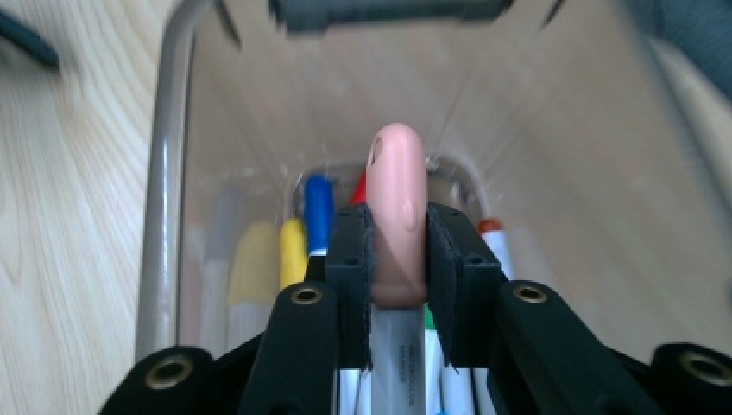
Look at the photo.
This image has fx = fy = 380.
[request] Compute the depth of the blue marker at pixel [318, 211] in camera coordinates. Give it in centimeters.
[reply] 20.4 centimeters
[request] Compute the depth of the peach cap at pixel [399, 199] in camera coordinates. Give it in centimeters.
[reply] 10.3 centimeters
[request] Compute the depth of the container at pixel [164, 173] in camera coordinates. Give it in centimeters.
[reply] 10.3 centimeters
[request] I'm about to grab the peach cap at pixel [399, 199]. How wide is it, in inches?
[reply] 0.6 inches
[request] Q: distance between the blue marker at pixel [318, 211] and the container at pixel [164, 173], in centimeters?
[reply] 10.6 centimeters
